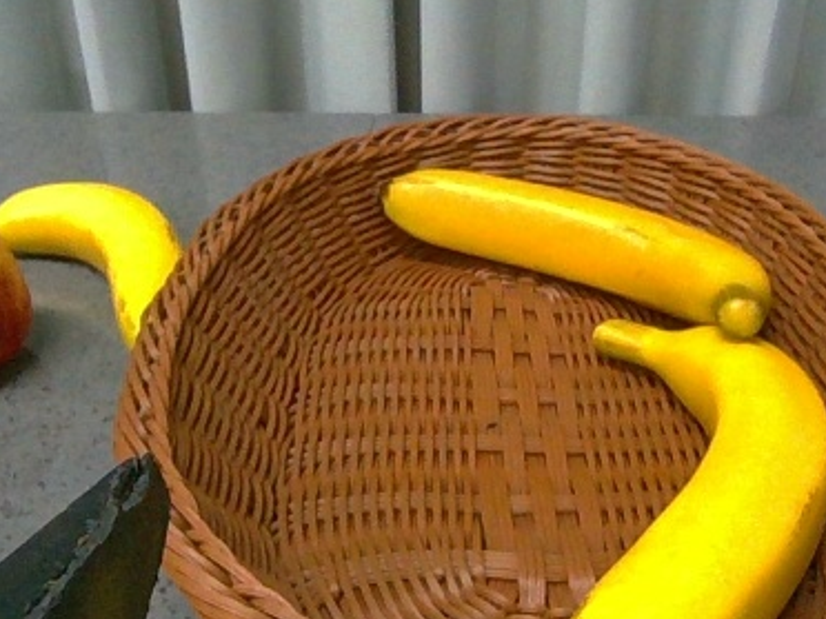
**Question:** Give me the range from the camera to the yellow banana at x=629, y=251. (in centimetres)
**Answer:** Roughly 36.7 centimetres from the viewpoint.

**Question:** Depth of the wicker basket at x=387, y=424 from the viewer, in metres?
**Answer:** 0.324 metres.

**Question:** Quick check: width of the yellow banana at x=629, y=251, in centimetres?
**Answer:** It measures about 3.8 centimetres.

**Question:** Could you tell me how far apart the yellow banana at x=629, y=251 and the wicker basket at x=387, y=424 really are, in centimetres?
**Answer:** 12.5 centimetres or so.

